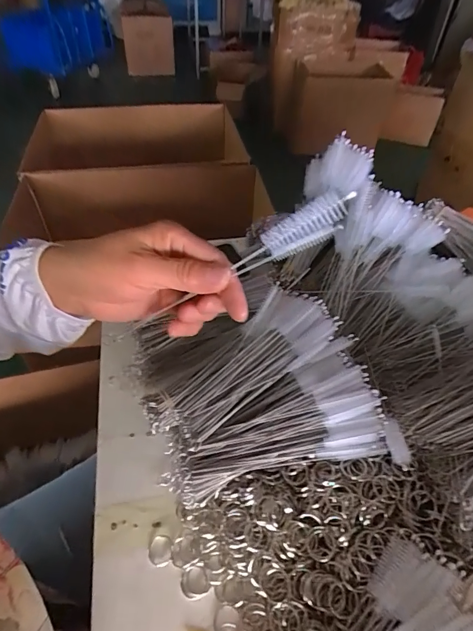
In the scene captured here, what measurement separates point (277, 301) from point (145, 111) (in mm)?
1072

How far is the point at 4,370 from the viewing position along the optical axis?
2.726ft

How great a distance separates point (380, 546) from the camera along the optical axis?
0.334 m

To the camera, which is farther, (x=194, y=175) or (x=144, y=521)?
(x=194, y=175)

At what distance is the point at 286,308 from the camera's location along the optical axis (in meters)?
0.453

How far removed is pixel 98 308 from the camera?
0.268 meters

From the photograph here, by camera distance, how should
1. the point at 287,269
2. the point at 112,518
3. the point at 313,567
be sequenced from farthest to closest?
1. the point at 287,269
2. the point at 112,518
3. the point at 313,567

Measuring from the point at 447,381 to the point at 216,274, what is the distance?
301mm

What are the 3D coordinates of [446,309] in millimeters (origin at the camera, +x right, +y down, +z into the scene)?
(261, -7, 481)

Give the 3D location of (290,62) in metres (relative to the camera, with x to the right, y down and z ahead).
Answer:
(0.285, -1.331, 2.041)

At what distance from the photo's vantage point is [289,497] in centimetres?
37.3

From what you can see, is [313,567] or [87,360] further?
[87,360]

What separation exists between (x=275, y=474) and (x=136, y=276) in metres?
0.250

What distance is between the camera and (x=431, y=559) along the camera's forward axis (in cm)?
29.9

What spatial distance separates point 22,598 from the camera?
24.5 cm

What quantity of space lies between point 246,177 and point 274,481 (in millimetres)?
889

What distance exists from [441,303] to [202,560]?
1.310 feet

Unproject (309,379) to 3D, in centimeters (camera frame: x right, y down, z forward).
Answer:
(7.8, 6.8, 41.2)

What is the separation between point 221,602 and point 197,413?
16.7 cm

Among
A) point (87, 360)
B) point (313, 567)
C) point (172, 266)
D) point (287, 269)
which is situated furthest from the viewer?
point (87, 360)

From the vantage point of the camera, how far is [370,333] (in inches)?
20.25

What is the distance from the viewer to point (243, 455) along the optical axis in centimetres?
38.2

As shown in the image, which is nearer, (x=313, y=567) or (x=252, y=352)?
(x=313, y=567)
